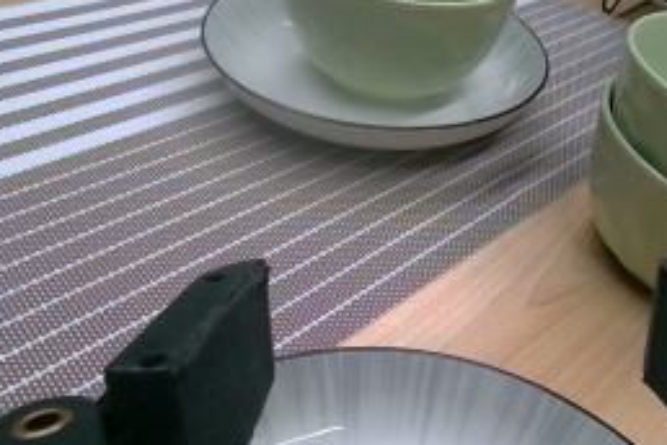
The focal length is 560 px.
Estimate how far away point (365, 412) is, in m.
0.173
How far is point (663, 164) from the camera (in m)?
0.212
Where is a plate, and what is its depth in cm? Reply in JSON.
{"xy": [252, 47], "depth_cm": 32.6}
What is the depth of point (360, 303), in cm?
23.5
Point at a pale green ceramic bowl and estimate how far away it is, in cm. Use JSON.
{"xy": [396, 47], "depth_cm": 27.9}
